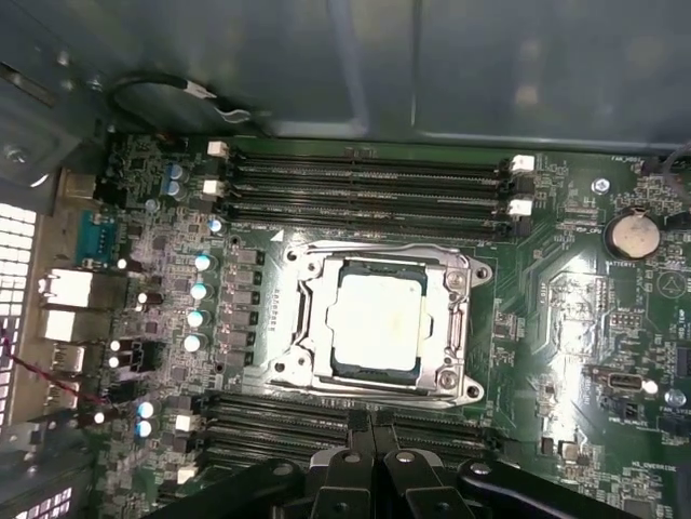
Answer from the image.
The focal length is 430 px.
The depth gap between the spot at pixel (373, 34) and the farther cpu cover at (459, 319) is 0.062 m.
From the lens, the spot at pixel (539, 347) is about 0.199 m away.
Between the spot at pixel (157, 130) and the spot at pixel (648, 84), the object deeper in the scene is the spot at pixel (157, 130).
